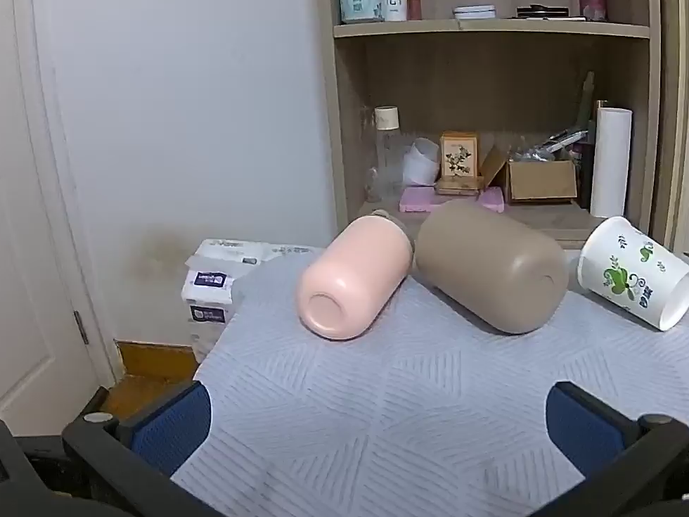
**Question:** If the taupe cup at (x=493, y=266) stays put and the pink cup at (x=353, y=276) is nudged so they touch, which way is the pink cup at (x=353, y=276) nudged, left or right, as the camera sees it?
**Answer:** Right.

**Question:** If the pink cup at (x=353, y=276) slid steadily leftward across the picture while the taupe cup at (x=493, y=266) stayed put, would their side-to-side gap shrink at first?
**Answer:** No.

